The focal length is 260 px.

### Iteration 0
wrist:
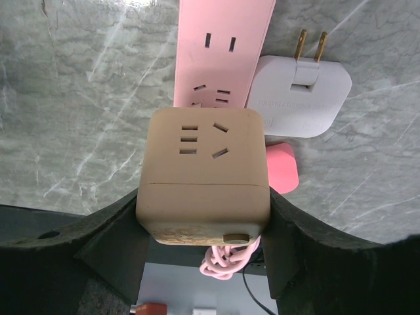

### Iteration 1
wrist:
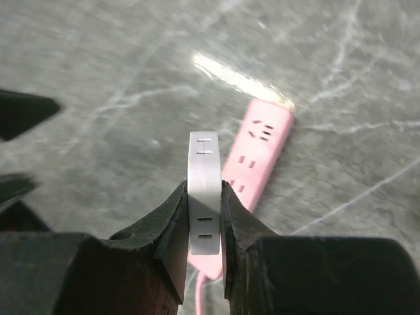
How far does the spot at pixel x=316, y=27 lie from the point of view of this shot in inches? 10.6 inches
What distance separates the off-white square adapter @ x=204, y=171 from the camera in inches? 4.9 inches
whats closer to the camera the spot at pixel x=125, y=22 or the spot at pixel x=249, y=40 the spot at pixel x=249, y=40
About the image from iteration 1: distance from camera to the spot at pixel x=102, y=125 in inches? 14.7 inches
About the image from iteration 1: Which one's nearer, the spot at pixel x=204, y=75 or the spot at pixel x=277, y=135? the spot at pixel x=277, y=135
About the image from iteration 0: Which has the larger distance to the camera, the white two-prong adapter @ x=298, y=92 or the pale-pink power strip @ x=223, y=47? the white two-prong adapter
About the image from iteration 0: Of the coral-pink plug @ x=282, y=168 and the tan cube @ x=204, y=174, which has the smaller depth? the tan cube
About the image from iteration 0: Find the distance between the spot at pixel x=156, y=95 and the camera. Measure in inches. 7.4 inches
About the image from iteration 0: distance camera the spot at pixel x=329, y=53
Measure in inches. 6.5 inches
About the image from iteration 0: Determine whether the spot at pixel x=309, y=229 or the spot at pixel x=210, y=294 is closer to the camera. the spot at pixel x=309, y=229
